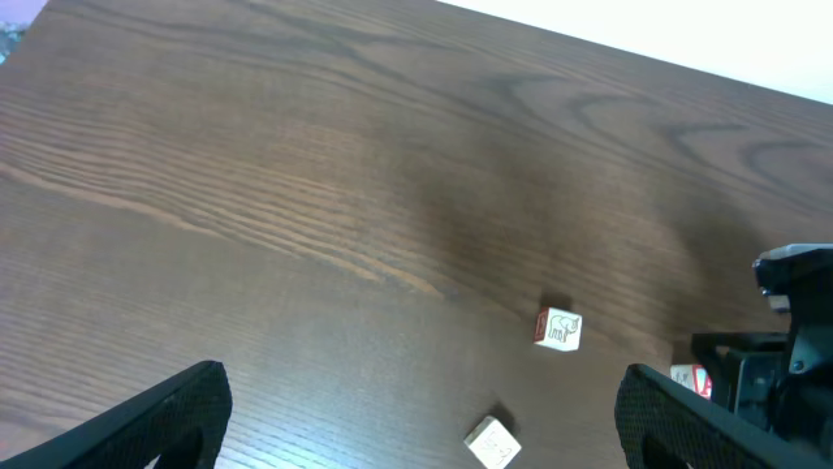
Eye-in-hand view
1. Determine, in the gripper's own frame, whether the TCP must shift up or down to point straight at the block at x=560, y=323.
down
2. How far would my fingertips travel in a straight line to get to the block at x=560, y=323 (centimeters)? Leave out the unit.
30
